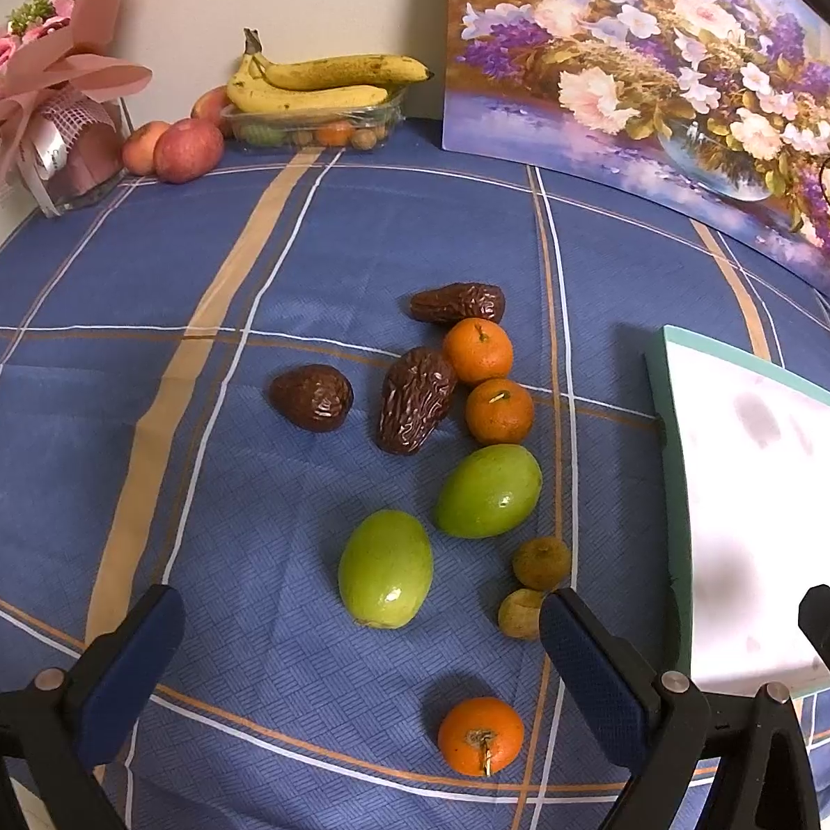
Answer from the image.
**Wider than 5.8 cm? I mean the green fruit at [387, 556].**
no

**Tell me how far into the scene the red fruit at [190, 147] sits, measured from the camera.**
around 32 cm

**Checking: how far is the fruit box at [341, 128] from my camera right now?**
around 34 cm

